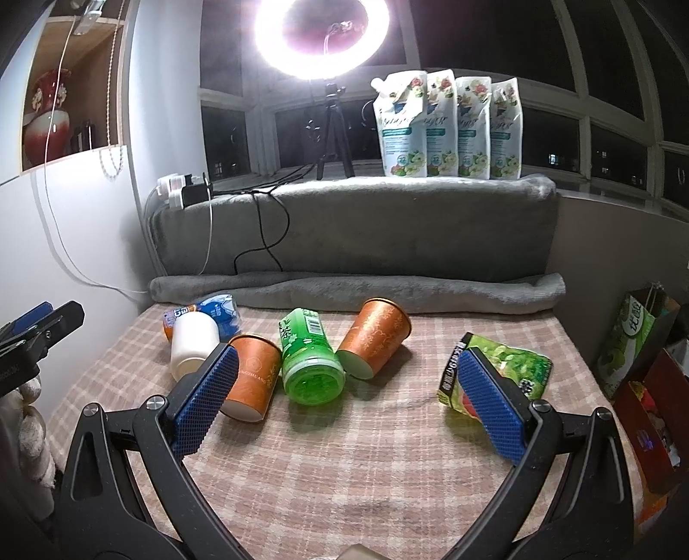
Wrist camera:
> Teleop here, how wide is the orange cup seen at (381, 325) so I can set the jaws (inches)? No need to be exact. Just the number.
2
> Measure the orange cup seen at (381, 325) for me, longest side. Answer in inches. No need to be exact. Just the number.
4
> The green tea bottle vs the orange cup seen at (381, 325), which is nearer the lens?
green tea bottle
> Report the depth value at the white cup seen at (194, 335). Answer in inches. No need to be exact. Just the number.
11
